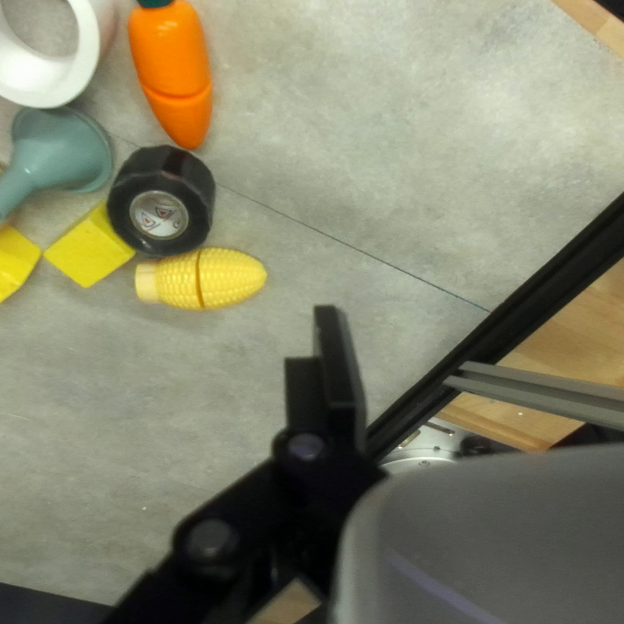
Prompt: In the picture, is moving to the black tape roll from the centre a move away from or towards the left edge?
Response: towards

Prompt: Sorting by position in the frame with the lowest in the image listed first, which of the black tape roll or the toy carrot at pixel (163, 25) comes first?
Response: the black tape roll

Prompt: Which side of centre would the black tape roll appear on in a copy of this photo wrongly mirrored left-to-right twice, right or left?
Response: left

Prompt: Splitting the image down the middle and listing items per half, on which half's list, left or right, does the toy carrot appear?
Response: left

